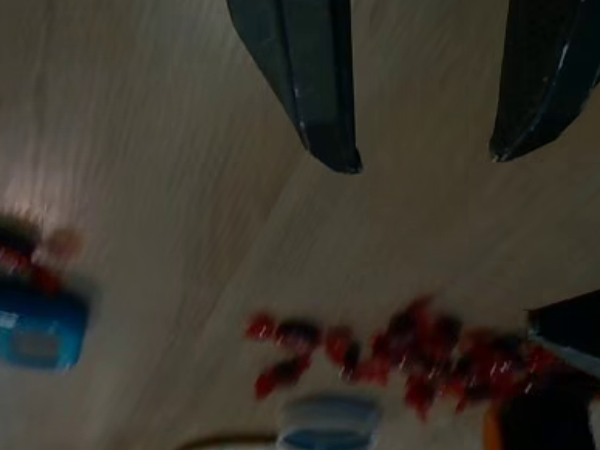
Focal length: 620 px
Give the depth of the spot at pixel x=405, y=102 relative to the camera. approx. 217 millimeters
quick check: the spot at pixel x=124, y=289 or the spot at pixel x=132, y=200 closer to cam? the spot at pixel x=132, y=200
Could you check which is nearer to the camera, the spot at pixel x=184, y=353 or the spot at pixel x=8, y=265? the spot at pixel x=8, y=265
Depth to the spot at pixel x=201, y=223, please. approx. 282 millimeters
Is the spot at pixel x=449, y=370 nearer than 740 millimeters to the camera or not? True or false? true
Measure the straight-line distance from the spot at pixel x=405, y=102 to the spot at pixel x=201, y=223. approx. 111 millimeters
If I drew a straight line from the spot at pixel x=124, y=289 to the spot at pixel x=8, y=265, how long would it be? approx. 54 millimeters
